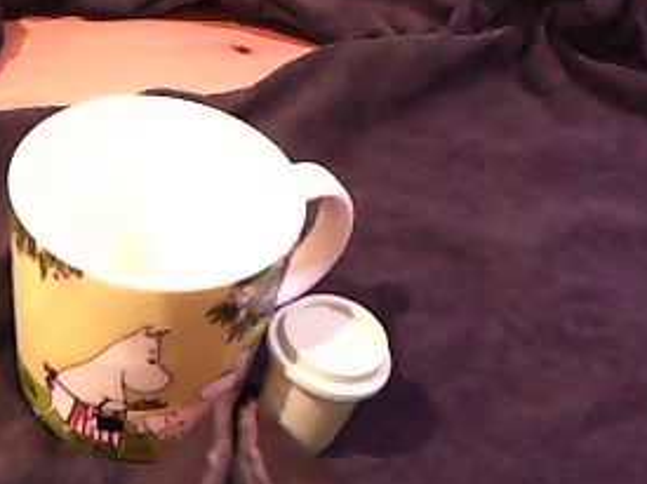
The breadth of the coffee cup at (222,252) is about 8 centimeters.
The white handle at (321,247) lies at roughly 35 centimeters from the camera.
The coffee cup at (222,252) is at a depth of 29 centimeters.
